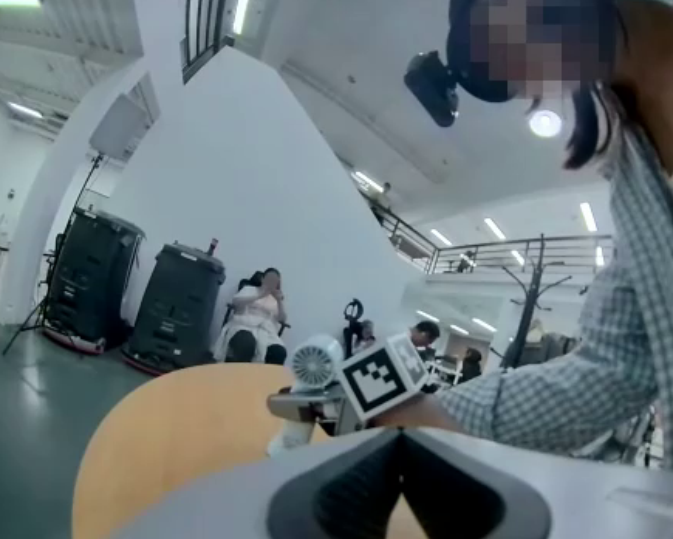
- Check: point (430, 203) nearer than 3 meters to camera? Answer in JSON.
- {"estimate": false}
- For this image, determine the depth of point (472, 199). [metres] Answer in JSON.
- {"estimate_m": 4.91}
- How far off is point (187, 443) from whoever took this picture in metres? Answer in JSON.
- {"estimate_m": 0.24}
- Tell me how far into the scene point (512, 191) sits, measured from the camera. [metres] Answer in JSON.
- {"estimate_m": 3.98}
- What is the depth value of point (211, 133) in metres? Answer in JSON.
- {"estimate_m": 2.40}
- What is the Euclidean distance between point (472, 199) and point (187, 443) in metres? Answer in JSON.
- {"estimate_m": 6.07}
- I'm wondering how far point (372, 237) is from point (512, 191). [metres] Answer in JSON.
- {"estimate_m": 3.46}
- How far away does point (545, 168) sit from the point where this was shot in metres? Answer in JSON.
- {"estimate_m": 3.36}
